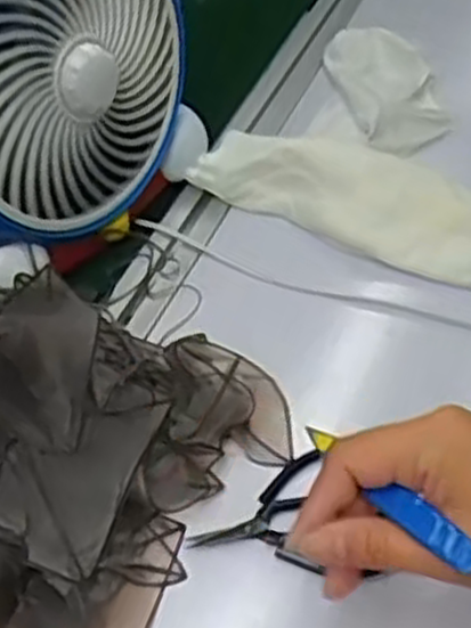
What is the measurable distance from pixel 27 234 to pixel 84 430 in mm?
149

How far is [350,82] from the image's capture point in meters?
0.730

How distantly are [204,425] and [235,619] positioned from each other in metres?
0.113

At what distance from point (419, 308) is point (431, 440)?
9.37 inches

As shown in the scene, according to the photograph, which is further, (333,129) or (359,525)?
(333,129)

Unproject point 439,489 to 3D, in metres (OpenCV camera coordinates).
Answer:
(0.079, 0.068, 0.343)

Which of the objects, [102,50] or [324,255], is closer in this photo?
[102,50]

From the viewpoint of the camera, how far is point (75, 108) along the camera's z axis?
0.552 m

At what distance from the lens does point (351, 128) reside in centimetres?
71.3

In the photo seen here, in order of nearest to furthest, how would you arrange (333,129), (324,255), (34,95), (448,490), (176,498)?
1. (448,490)
2. (176,498)
3. (34,95)
4. (324,255)
5. (333,129)

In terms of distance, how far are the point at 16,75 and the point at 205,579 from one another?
0.983 feet

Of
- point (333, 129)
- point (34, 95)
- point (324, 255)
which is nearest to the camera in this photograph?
point (34, 95)

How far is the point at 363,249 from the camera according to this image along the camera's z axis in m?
0.609

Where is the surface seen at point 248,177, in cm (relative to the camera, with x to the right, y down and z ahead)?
(0.9, -9.3, 63.8)

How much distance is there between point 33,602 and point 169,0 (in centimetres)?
38.1

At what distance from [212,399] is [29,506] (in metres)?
0.117

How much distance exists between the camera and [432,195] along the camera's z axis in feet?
1.944

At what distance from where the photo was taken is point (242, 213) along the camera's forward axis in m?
0.643

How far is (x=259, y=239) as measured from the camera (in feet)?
2.058

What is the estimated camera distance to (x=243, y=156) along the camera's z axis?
637mm

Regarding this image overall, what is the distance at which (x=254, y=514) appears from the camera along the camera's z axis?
47.4 cm

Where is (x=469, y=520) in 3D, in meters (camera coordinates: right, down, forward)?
(0.090, 0.079, 0.338)
